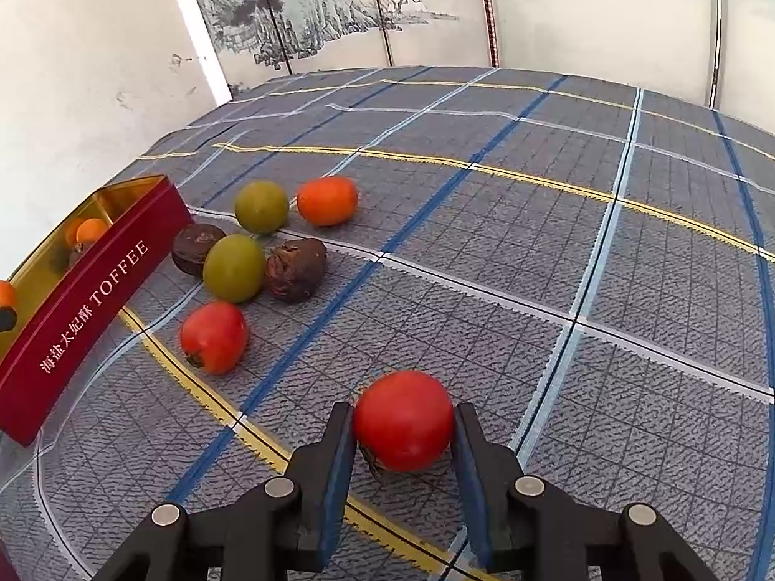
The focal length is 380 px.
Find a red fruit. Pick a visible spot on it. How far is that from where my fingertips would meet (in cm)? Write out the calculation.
Where the fingertips would meet: pixel (405, 422), depth ≈ 12.9 cm
Red fruit: pixel (402, 416), depth ≈ 10.4 cm
Forward = object depth - fingertip depth = 10.4 - 12.9 = -2.5 cm
Right of the fingertips ≈ -0.1 cm
Down from the fingertips ≈ -0.9 cm
Total distance = √(forward² + right² + down²) = √((-2.5)² + (-0.1)² + (-0.9)²) = 2.7 cm
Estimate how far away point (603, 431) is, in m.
0.12
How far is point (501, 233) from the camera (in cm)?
20.0
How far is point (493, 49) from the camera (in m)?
0.70
